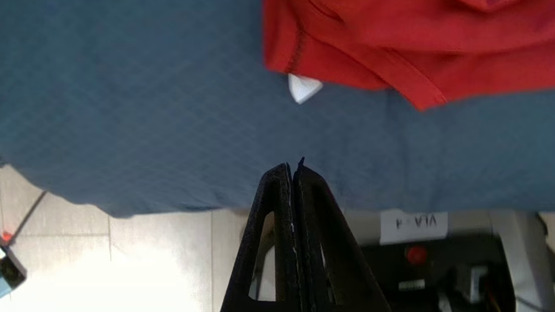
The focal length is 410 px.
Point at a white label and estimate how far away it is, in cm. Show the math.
Pixel: (403, 226)
Edge pixels: (380, 226), (447, 226)
Size in pixels = 447 - 380 = 67 px
Actual size ~ 9.9 cm
Depth = focal length * actual size / size in pixels = 410 * 9.9 / 67 = 60.6 cm
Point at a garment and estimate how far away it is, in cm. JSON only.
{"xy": [447, 32], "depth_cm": 17.7}
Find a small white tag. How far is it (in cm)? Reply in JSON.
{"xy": [303, 86], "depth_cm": 20.4}
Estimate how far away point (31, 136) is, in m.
0.230
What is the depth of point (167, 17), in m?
0.192
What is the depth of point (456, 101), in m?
0.222
